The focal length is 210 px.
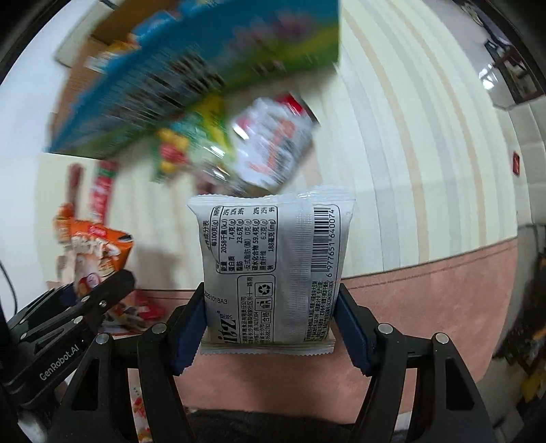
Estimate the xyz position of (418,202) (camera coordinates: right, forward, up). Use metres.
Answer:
(0.142, 0.169, 0.028)

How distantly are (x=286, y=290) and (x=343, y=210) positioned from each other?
1.77 inches

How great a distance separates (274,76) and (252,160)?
0.098 metres

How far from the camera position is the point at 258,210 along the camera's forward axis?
92mm

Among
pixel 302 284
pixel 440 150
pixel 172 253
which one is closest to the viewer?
pixel 302 284

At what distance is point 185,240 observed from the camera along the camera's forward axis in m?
0.225

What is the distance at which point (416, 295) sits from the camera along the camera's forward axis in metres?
0.179

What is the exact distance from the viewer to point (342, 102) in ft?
0.568

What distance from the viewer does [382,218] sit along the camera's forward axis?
17.9cm

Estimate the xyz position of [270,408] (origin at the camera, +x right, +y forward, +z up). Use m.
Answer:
(-0.001, 0.230, -0.259)

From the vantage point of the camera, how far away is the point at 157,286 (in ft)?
0.795

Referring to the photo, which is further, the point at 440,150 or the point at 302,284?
the point at 440,150

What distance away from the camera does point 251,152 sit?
197mm

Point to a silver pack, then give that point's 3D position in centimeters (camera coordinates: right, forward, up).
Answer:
[276, 259], at (0.2, 9.3, -1.2)

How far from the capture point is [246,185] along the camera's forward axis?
0.662 ft

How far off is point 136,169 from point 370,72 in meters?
0.308

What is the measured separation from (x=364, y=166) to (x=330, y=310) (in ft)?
0.454

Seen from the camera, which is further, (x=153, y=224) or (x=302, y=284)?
(x=153, y=224)
